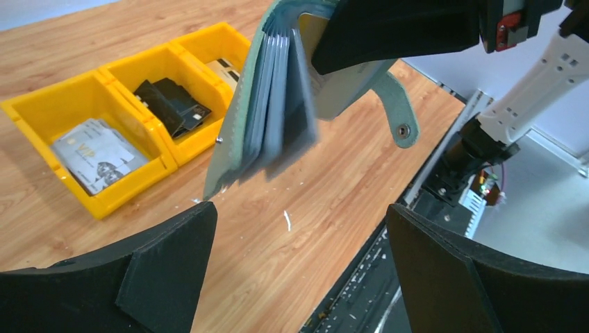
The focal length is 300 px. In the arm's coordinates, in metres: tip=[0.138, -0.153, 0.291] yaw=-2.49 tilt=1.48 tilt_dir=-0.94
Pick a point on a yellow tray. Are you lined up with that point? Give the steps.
Yellow tray: at (92, 95)
Spot straight below the gripper: (252, 308)
Error right in the picture ~ -0.270 m
Error up in the picture ~ 0.266 m
Picture right, in the arm's axes = (cos(yaw), sin(yaw)) = (cos(-2.49), sin(-2.49)) = (-0.795, -0.606)
Picture up, in the arm's axes = (-sin(yaw), cos(yaw)) = (0.606, -0.795)
Move = error right * picture right + error up * picture up = -0.270 * (-0.795, -0.606) + 0.266 * (0.606, -0.795) = (0.376, -0.048) m
Target = tip + move = (0.138, -0.153) + (0.376, -0.048) = (0.514, -0.201) m
Length of the move = sqrt(0.376**2 + (-0.048)**2) = 0.379 m
Lined up (within 0.02 m)? 0.379 >= 0.02, so no
